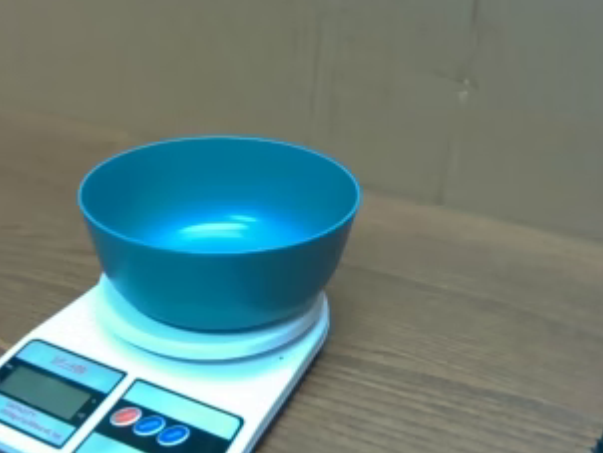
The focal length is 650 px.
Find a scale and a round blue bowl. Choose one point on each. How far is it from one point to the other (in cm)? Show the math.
Scale: at (130, 402), depth ≈ 33.8 cm
Round blue bowl: at (218, 212), depth ≈ 46.9 cm
Gap in the image plane ≈ 10.4 cm
Depth gap = 46.9 - 33.8 = 13.1 cm
Total distance = √(gap in the image plane² + depth gap²) = √(10.4² + 13.1²) = 16.7 cm
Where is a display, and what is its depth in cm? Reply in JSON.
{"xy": [36, 390], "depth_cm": 34.5}
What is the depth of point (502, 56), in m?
0.570
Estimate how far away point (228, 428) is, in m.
0.324
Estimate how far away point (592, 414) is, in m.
0.377
